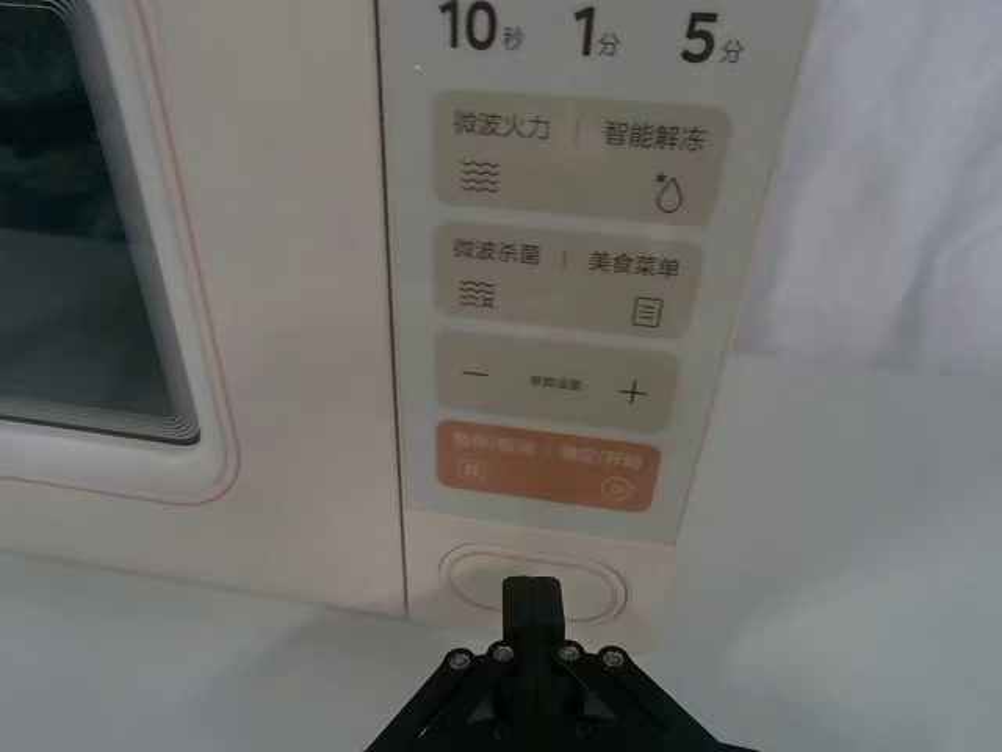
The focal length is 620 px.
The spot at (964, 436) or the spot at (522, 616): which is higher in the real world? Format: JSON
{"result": "spot at (522, 616)"}
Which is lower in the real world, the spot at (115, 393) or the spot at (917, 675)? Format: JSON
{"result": "spot at (917, 675)"}
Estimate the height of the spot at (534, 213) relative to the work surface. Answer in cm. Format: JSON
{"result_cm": 15.6}
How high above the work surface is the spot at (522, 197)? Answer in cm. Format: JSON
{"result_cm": 15.9}
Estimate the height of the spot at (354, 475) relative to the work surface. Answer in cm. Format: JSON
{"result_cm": 7.4}
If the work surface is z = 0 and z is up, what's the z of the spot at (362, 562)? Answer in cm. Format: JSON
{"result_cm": 3.8}
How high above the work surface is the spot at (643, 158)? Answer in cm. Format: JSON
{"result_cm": 16.9}
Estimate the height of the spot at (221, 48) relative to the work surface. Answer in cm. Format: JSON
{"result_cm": 18.3}
